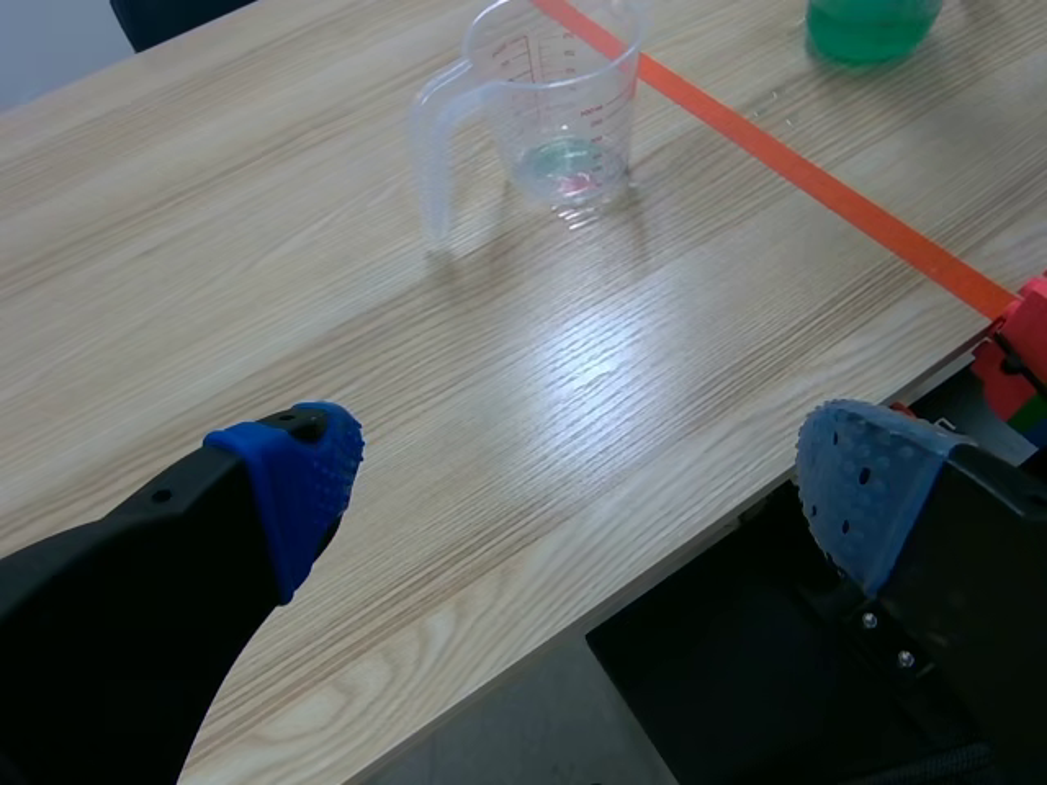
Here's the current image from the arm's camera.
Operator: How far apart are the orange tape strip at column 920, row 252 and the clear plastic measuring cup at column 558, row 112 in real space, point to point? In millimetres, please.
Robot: Approximately 196 mm
